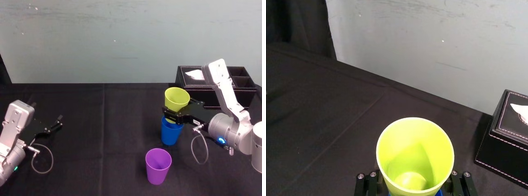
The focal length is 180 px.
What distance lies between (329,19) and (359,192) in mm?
975

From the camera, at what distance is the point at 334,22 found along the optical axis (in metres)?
0.920

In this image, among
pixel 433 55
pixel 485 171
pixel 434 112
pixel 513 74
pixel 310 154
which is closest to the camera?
pixel 485 171

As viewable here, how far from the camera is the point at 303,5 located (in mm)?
758

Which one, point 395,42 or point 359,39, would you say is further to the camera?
point 359,39

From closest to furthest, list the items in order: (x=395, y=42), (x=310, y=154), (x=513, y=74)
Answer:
1. (x=310, y=154)
2. (x=513, y=74)
3. (x=395, y=42)

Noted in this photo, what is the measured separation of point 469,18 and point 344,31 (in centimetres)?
60.9

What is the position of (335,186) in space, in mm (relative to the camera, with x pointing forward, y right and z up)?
(296, -102, -148)

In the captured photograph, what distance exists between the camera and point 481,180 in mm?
302

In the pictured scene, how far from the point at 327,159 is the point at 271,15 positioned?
67.5 cm

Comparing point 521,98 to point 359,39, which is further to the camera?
point 359,39

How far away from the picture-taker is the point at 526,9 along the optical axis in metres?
0.485

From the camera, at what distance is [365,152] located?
347 millimetres

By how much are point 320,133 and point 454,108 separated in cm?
31.5

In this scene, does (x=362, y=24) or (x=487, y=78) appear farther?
(x=362, y=24)

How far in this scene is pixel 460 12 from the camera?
0.580m

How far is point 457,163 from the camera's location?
1.078ft

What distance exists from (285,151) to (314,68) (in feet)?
1.051

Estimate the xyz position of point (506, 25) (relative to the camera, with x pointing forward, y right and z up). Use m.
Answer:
(0.528, 0.324, 0.216)

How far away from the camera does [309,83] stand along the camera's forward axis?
0.526 metres

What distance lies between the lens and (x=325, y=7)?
767mm

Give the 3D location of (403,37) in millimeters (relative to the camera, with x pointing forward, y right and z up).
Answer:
(750, 26, 249)

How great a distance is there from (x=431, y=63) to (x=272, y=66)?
572mm
